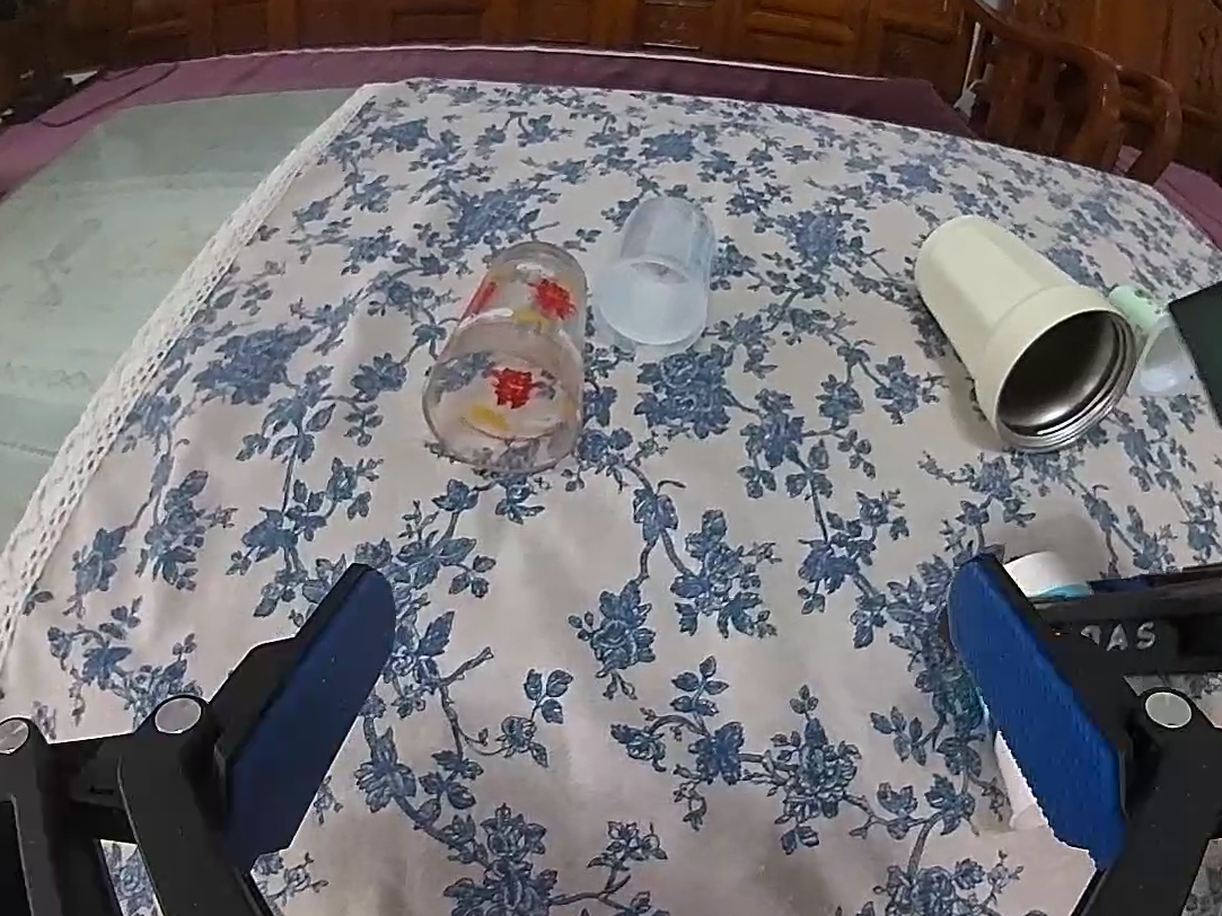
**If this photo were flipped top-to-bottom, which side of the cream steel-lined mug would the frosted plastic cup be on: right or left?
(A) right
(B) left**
(B)

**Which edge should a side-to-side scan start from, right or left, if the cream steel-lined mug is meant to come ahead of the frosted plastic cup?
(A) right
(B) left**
(A)

